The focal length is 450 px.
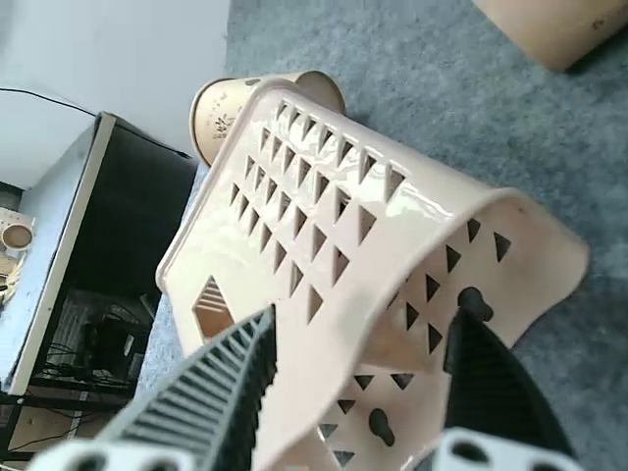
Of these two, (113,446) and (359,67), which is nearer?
(113,446)

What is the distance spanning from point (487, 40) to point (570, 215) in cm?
9.4

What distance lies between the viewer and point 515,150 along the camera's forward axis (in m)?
0.175

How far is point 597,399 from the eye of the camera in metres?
0.133

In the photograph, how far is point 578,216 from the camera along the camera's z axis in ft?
0.497

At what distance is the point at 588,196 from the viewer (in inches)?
5.92

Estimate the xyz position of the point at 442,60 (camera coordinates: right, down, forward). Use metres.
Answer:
(0.067, -0.083, 0.219)

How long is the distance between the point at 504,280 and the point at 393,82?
5.06 inches

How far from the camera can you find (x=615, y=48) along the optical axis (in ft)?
0.523

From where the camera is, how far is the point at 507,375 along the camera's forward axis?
0.300 feet

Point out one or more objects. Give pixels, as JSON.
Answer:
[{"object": "basket", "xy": [334, 196]}]

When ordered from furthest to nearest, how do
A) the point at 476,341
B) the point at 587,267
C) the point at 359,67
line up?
the point at 359,67 → the point at 587,267 → the point at 476,341

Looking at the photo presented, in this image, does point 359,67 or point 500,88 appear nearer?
point 500,88

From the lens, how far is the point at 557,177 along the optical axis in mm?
159

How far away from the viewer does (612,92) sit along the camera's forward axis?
15.6 centimetres

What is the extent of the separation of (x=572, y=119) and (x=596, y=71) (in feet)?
0.064

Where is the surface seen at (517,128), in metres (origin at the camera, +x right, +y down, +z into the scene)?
(0.084, -0.041, 0.177)

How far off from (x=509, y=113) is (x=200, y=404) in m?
0.162
